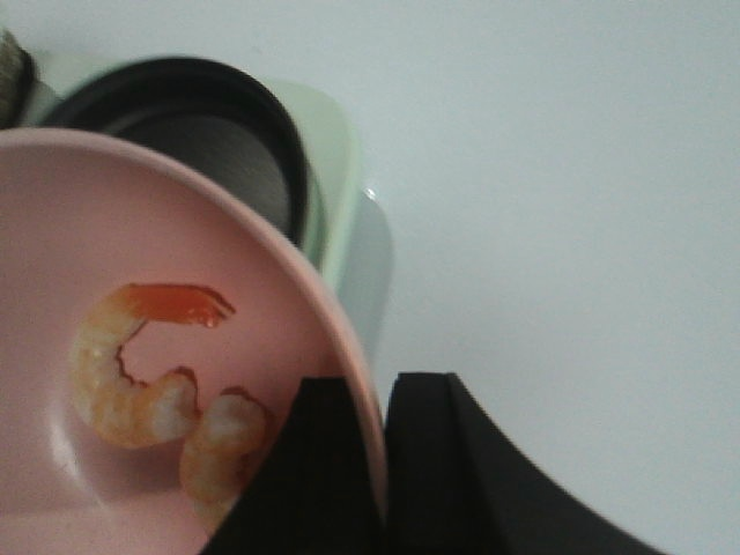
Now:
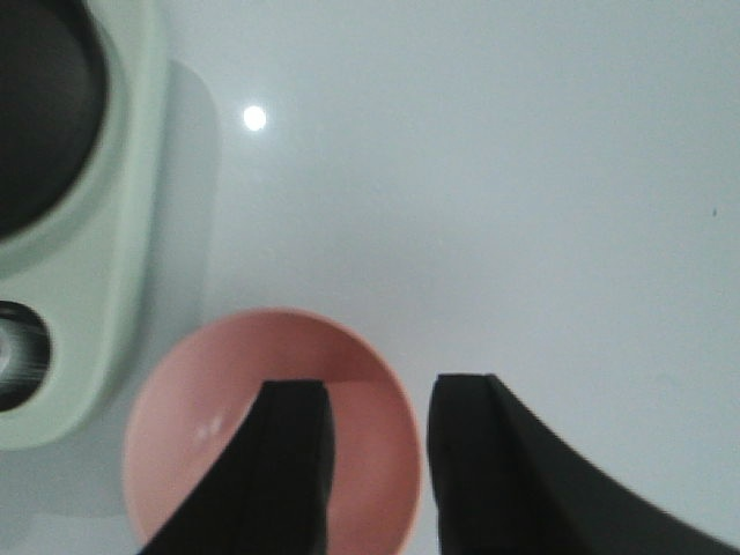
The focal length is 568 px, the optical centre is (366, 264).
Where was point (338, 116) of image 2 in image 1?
[516, 259]
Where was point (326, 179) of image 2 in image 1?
[498, 328]
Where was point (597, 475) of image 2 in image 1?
on the gripper
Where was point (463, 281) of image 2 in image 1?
[655, 476]
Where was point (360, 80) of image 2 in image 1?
[543, 223]
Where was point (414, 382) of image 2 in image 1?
out of view
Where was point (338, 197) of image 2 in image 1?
[510, 350]
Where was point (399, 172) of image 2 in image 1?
[582, 332]
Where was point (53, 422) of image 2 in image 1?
out of view
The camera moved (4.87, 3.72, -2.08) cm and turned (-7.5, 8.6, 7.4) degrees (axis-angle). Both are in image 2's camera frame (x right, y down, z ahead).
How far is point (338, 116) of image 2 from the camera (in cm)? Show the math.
In image 1: (516, 259)
Lens distortion: small
With the camera's turn undone = (516, 259) rotated by (7.5, -8.6, -7.4) degrees = (422, 172)
Shift in x = 422 − 338 = 84 px
Pixels from centre = 422 − 366 = 56 px
Depth = (focal length × move right − pixels from centre × move ahead) ÷ shift = (568 × 4.87 − 56 × (-2.08)) ÷ 84 = (2766.16 − (-116.48)) ÷ 84 = 2882.64 ÷ 84 = 34.3 cm
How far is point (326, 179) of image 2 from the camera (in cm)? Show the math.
In image 1: (498, 328)
Lens distortion: small
With the camera's turn undone = (498, 328) rotated by (7.5, -8.6, -7.4) degrees = (412, 241)
Shift in x = 412 − 326 = 86 px
Pixels from centre = 412 − 366 = 46 px
Depth = (focal length × move right − pixels from centre × move ahead) ÷ shift = (568 × 4.87 − 46 × (-2.08)) ÷ 86 = (2766.16 − (-95.68)) ÷ 86 = 2861.84 ÷ 86 = 33.3 cm
